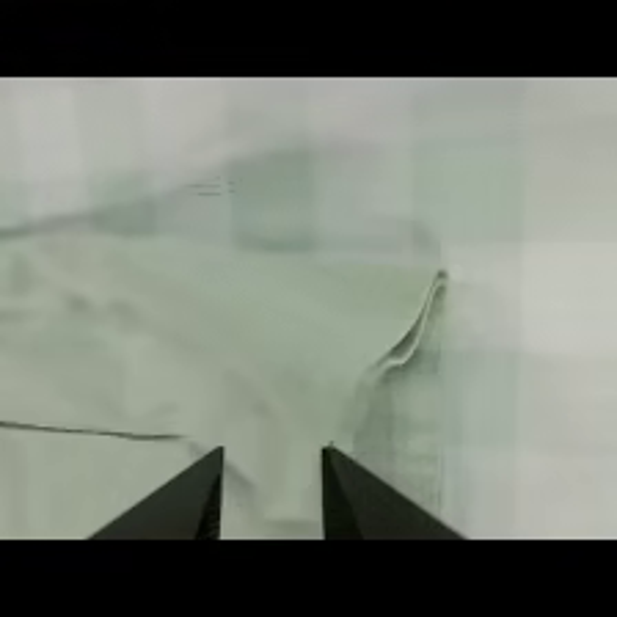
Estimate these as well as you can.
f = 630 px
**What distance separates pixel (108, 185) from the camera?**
12.1in.

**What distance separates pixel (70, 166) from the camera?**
12.3in.

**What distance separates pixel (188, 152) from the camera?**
11.1in.

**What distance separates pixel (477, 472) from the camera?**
10.2in.

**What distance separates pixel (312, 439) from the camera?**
11.0in.

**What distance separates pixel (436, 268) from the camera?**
9.7in.

